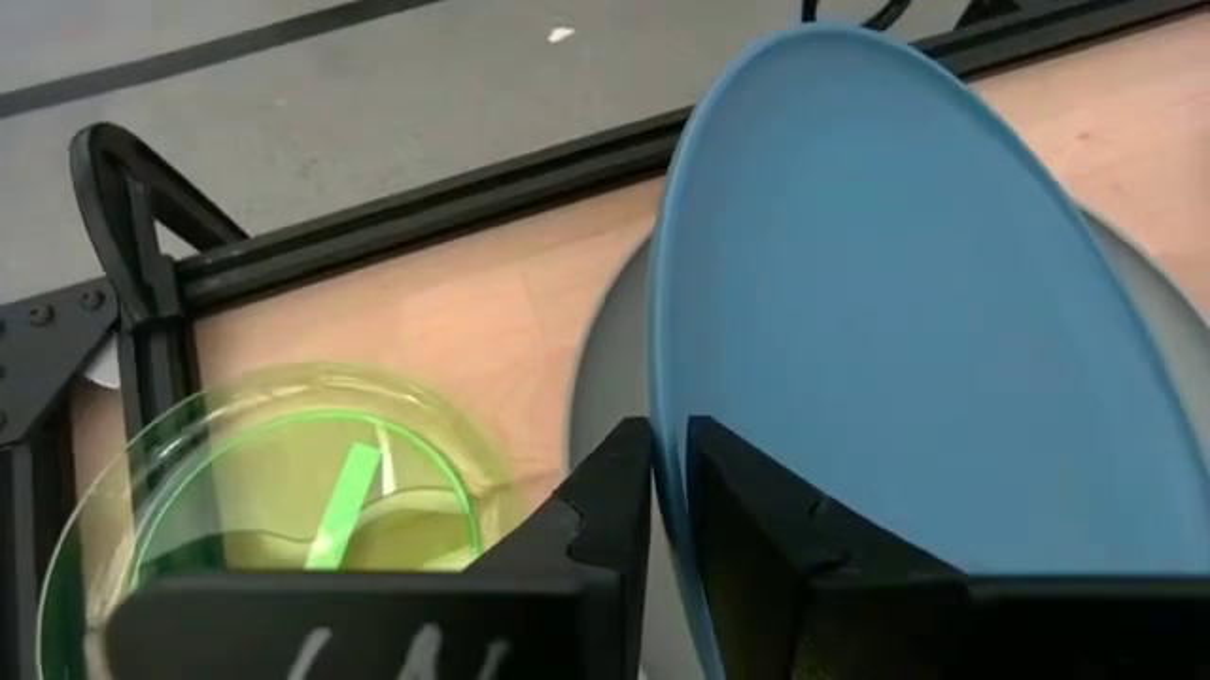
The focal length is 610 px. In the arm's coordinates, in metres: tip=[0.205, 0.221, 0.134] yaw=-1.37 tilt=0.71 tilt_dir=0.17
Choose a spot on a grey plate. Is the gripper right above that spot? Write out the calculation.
Grey plate: pixel (602, 369)
Spot straight below the gripper: (629, 521)
Gap right in the image ≈ -0.012 m
Gap up in the image ≈ 0.058 m
Image right, in the arm's axes = (cos(yaw), sin(yaw)) = (cos(-1.37), sin(-1.37)) = (0.199, -0.980)
Image up, in the arm's axes = (-sin(yaw), cos(yaw)) = (0.980, 0.199)
Move = gap right × image right + gap up × image up = -0.012 × (0.199, -0.980) + 0.058 × (0.980, 0.199) = (0.054, 0.023) m
New position = tip + move = (0.205, 0.221) + (0.054, 0.023) = (0.259, 0.244) m
Distance to move = √(0.054² + 0.023²) = 0.059 m
Lined up (within 0.02 m)? 0.059 ≥ 0.02, so no
